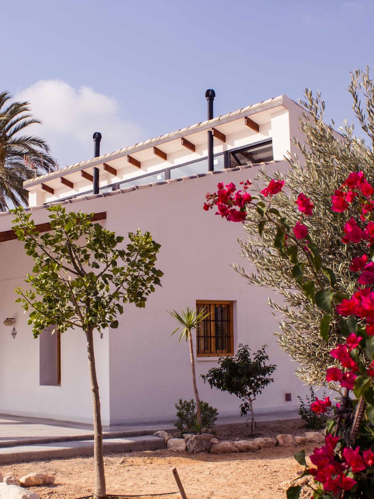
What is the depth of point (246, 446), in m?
9.35
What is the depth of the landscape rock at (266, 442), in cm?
956.2
